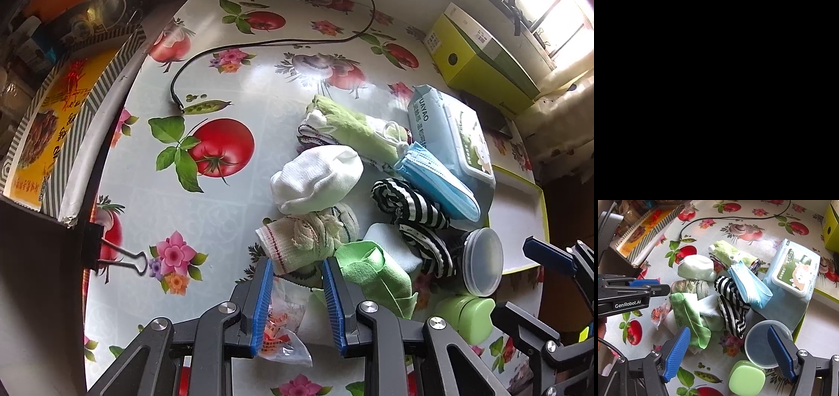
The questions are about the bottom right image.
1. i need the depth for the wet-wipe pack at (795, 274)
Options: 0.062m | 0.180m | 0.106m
0.180m
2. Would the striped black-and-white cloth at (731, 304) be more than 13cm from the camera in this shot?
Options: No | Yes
Yes
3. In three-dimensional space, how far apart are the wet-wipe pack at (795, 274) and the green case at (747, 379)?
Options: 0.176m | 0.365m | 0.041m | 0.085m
0.176m
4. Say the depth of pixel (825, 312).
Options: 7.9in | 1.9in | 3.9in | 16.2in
7.9in
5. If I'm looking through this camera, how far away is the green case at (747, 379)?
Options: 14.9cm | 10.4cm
14.9cm
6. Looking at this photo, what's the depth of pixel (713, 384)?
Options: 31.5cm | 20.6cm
20.6cm
